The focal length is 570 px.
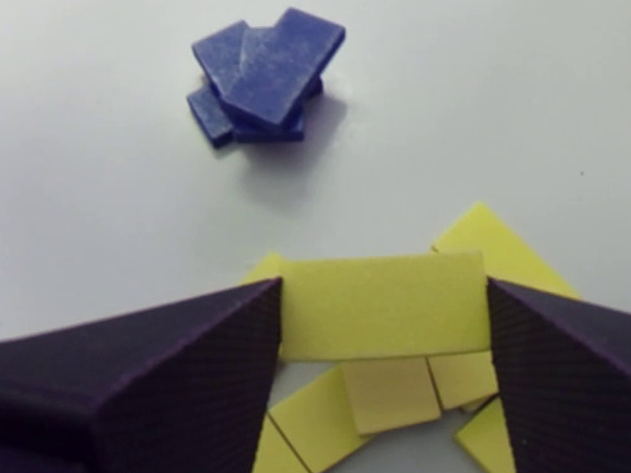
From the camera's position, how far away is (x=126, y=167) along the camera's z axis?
0.180 metres

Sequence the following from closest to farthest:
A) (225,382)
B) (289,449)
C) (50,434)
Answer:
(50,434)
(225,382)
(289,449)

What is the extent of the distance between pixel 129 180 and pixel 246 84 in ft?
0.168

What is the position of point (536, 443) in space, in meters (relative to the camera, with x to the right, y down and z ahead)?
(0.040, 0.040, 0.097)

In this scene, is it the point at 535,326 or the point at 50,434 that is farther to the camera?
the point at 535,326

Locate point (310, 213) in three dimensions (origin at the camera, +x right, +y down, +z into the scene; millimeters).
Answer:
(-2, -7, 171)

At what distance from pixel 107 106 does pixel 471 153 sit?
0.416 feet

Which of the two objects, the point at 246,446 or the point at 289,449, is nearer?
the point at 246,446

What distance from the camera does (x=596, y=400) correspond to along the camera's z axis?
0.232 ft

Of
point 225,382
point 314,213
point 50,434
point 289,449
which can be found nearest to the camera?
point 50,434

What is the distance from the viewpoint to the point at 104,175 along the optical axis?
18.0cm

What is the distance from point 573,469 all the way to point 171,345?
0.208ft

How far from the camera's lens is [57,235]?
6.79 inches

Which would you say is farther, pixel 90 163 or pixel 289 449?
pixel 90 163

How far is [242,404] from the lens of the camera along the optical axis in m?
0.109

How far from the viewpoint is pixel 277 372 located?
150 millimetres

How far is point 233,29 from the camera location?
0.186 m

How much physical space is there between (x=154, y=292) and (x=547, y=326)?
0.112m

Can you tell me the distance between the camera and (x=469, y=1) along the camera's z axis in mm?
202

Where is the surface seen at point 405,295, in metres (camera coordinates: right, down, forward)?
(0.023, 0.016, 0.147)

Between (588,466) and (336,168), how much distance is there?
12.3 centimetres

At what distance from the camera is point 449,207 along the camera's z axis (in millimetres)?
169
